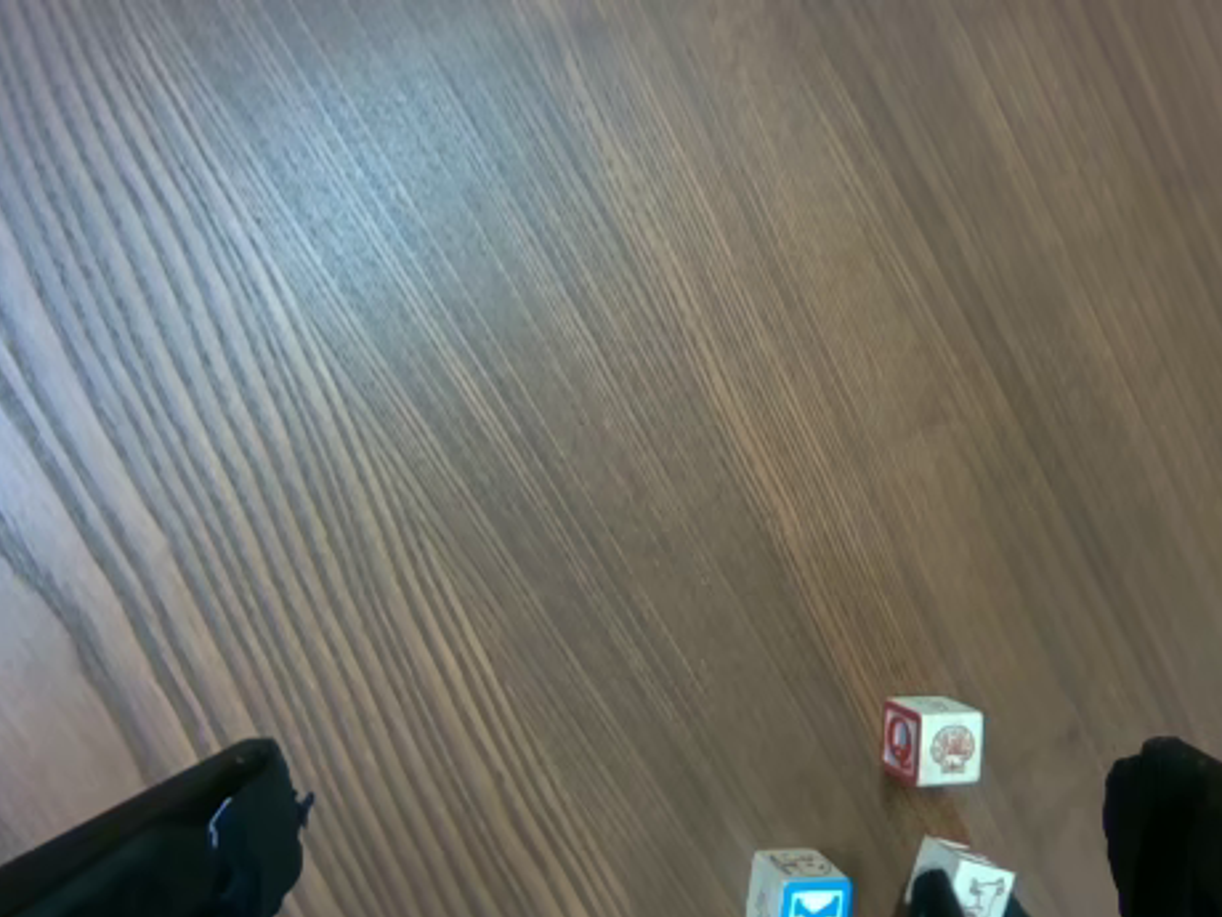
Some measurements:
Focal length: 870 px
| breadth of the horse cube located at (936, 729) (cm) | 3.9 |
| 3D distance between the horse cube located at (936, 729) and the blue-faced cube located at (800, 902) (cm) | 8.6 |
